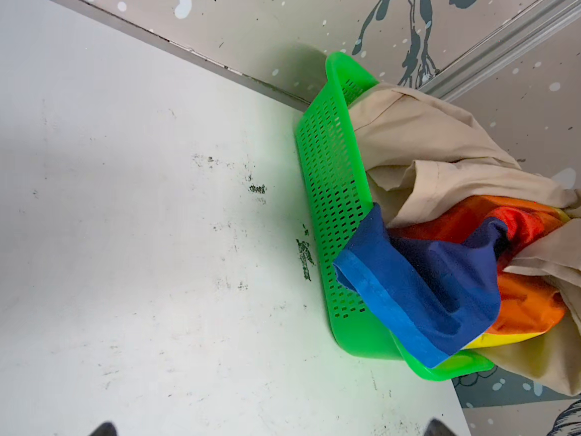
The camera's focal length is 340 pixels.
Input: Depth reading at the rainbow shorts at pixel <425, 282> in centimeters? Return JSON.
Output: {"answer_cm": 26.4}
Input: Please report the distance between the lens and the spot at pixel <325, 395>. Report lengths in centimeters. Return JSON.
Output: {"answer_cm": 33.3}
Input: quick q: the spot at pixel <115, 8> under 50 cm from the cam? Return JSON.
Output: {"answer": true}
